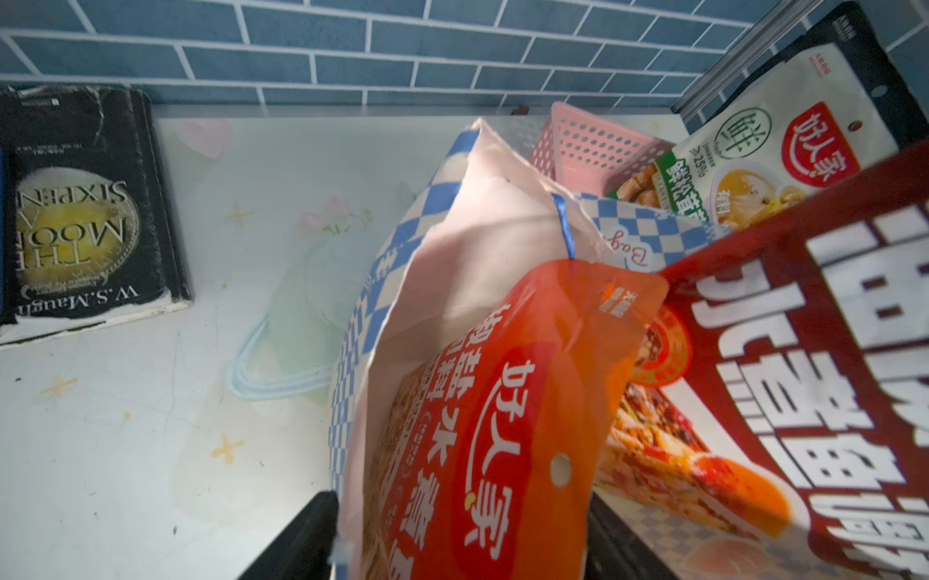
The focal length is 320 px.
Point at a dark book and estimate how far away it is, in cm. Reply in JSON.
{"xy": [92, 252], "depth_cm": 27.4}
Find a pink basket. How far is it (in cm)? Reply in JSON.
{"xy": [588, 152], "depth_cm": 46.9}
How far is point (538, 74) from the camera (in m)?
0.476
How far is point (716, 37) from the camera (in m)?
0.512
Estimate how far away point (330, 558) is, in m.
0.080
